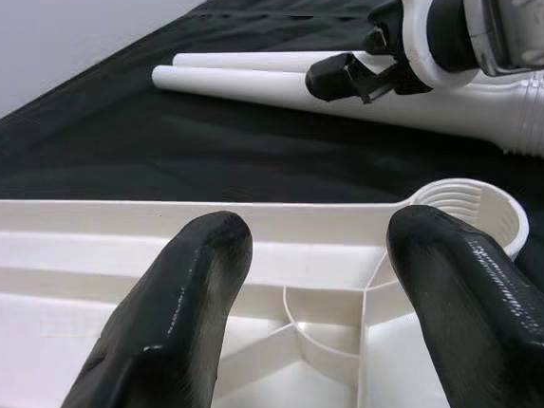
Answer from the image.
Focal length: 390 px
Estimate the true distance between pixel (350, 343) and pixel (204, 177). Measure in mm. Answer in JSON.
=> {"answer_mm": 176}
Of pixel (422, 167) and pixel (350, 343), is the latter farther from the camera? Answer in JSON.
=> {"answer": false}
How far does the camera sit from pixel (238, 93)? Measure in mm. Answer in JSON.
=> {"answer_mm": 382}
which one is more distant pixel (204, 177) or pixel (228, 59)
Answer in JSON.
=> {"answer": "pixel (228, 59)"}
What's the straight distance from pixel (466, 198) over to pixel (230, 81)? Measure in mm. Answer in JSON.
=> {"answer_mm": 259}
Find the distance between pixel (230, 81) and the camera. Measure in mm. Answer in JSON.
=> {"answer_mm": 384}
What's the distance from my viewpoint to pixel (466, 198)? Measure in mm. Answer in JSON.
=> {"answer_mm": 209}
